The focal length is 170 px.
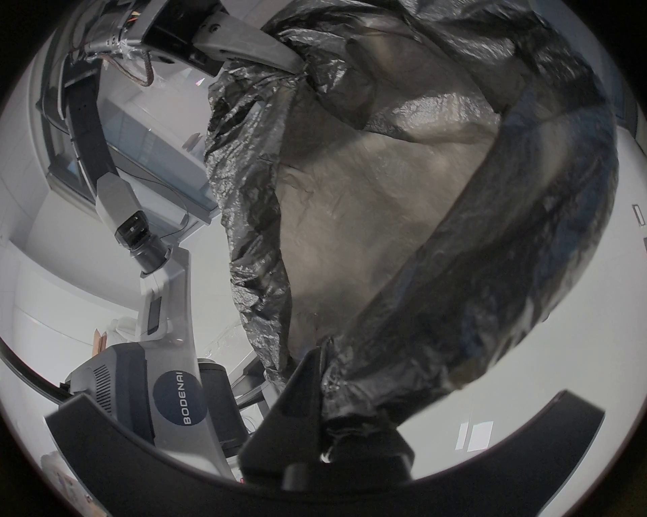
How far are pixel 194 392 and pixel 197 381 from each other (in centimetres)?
2.1

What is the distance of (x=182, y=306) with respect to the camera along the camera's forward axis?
0.887ft

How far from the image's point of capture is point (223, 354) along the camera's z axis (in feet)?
1.546

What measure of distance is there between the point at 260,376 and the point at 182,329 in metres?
0.297

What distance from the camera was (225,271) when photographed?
1.143 m

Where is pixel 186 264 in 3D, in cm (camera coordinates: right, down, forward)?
(-32.7, 1.5, 35.4)

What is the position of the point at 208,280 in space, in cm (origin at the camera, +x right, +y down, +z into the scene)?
(-93.3, 18.1, 125.9)

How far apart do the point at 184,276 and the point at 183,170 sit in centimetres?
158.1

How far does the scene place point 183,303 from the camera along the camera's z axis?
0.277 m

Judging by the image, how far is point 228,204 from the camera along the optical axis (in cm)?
10.5

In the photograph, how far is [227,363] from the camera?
444mm

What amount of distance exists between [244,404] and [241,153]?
0.618 meters

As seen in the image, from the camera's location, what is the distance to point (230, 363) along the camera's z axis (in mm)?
439

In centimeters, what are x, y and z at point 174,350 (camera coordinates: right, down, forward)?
(-22.4, 13.9, 19.4)

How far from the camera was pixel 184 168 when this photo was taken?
3.999 feet

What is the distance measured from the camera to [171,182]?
1335 millimetres
